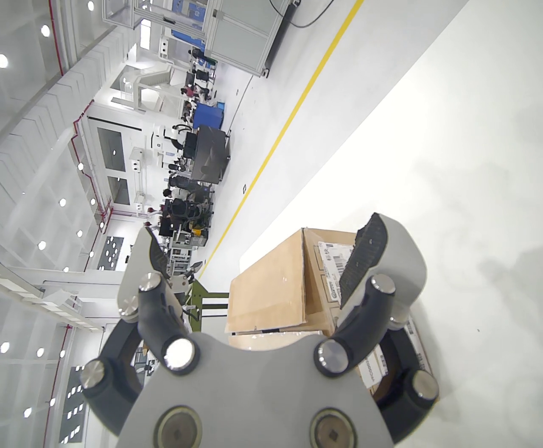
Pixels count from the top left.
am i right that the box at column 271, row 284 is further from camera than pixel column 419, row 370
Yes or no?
yes
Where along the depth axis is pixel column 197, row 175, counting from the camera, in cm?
Close to 392.1 centimeters.
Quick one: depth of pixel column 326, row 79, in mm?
It's about 1590 millimeters away.
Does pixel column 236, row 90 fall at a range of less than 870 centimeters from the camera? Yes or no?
yes
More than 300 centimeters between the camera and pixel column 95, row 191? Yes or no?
yes
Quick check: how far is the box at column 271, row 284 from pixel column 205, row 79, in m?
Estimated: 6.211 meters.
